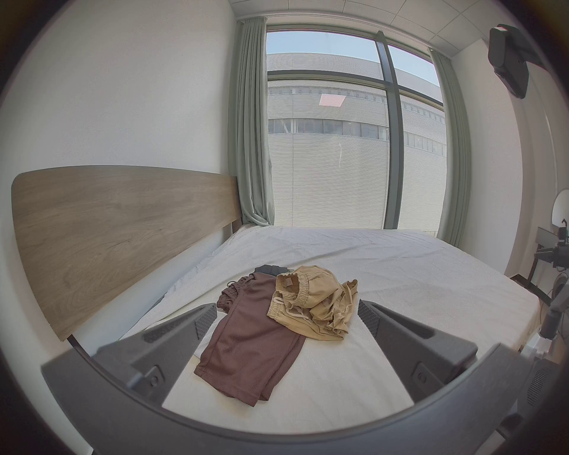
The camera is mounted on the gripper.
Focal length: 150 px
<question>how far away is the point at (167, 261) from the camera in this shot
(Unit: inches) No need to be exact. Leave out the unit.</question>
<answer>21</answer>
<question>What's the distance from my viewpoint to the point at (312, 143)? (Unit: inches) No need to be exact. Leave out the unit.</question>
<answer>56</answer>
<question>I need to know: is the point at (217, 222) nearer the camera than the point at (313, 269) is? Reply YES or NO.</question>
<answer>NO.</answer>
<question>If you measured from the camera, how much farther would the point at (350, 95) be than the point at (201, 293)? (Unit: inches) No need to be exact. Leave out the unit.</question>
<answer>30</answer>
<question>So how far away from us is the point at (381, 142) in this picture? (Unit: inches) No need to be exact. Leave out the unit.</question>
<answer>54</answer>
<question>In the actual world, the point at (201, 293) is how far from the point at (312, 143)? (Unit: inches) No need to be exact. Leave out the unit.</question>
<answer>61</answer>
